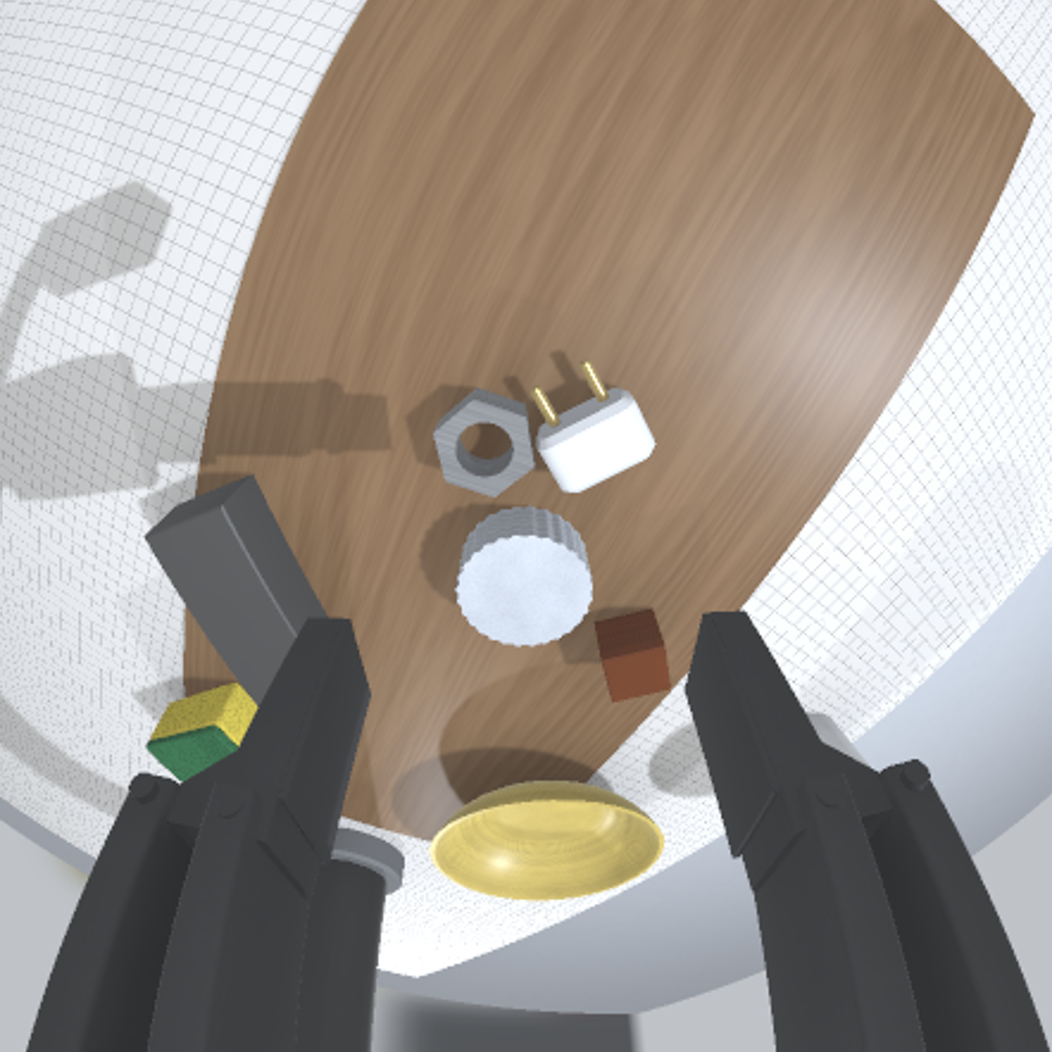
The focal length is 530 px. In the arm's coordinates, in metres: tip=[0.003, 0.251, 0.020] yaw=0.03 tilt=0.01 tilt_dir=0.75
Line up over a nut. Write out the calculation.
Nut: at (477, 467)
Going straight down, the gripper lands at: (523, 460)
Gap right in the image ≈ -0.017 m
Gap up in the image ≈ -0.005 m
Image right, in the arm's axes = (cos(yaw), sin(yaw)) = (cos(0.03), sin(0.03)) = (1.000, 0.030)
Image up, in the arm's axes = (-sin(yaw), cos(yaw)) = (-0.030, 1.000)
Move = gap right * image right + gap up * image up = -0.017 * (1.000, 0.030) + (-0.005) * (-0.030, 1.000) = (-0.017, -0.006) m
Goal = tip + move = (0.003, 0.251) + (-0.017, -0.006) = (-0.014, 0.245) m
Distance to move = sqrt((-0.017)^2 + (-0.006)^2) = 0.018 m
Lined up before moving (within 0.02 m)? 0.018 < 0.02, so yes
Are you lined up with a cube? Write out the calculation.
Cube: at (634, 655)
Going straight down, the gripper lands at: (523, 460)
Gap right in the image ≈ 0.045 m
Gap up in the image ≈ -0.082 m
Image right, in the arm's axes = (cos(yaw), sin(yaw)) = (cos(0.03), sin(0.03)) = (1.000, 0.030)
Image up, in the arm's axes = (-sin(yaw), cos(yaw)) = (-0.030, 1.000)
Move = gap right * image right + gap up * image up = 0.045 * (1.000, 0.030) + (-0.082) * (-0.030, 1.000) = (0.047, -0.081) m
Goal = tip + move = (0.003, 0.251) + (0.047, -0.081) = (0.050, 0.170) m
Distance to move = sqrt(0.047^2 + (-0.081)^2) = 0.094 m
Lined up (within 0.02 m)? 0.094 >= 0.02, so no
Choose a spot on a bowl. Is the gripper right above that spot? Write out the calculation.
Bowl: at (546, 841)
Going straight down, the gripper lands at: (523, 460)
Gap right in the image ≈ 0.010 m
Gap up in the image ≈ -0.287 m
Image right, in the arm's axes = (cos(yaw), sin(yaw)) = (cos(0.03), sin(0.03)) = (1.000, 0.030)
Image up, in the arm's axes = (-sin(yaw), cos(yaw)) = (-0.030, 1.000)
Move = gap right * image right + gap up * image up = 0.010 * (1.000, 0.030) + (-0.287) * (-0.030, 1.000) = (0.019, -0.287) m
Goal = tip + move = (0.003, 0.251) + (0.019, -0.287) = (0.022, -0.036) m
Distance to move = sqrt(0.019^2 + (-0.287)^2) = 0.288 m
Lined up (within 0.02 m)? 0.288 >= 0.02, so no
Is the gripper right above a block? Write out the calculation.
Block: at (236, 579)
Going straight down, the gripper lands at: (523, 460)
Gap right in the image ≈ -0.115 m
Gap up in the image ≈ -0.039 m
Image right, in the arm's axes = (cos(yaw), sin(yaw)) = (cos(0.03), sin(0.03)) = (1.000, 0.030)
Image up, in the arm's axes = (-sin(yaw), cos(yaw)) = (-0.030, 1.000)
Move = gap right * image right + gap up * image up = -0.115 * (1.000, 0.030) + (-0.039) * (-0.030, 1.000) = (-0.114, -0.042) m
Goal = tip + move = (0.003, 0.251) + (-0.114, -0.042) = (-0.111, 0.209) m
Distance to move = sqrt((-0.114)^2 + (-0.042)^2) = 0.121 m
Lined up (within 0.02 m)? 0.121 >= 0.02, so no
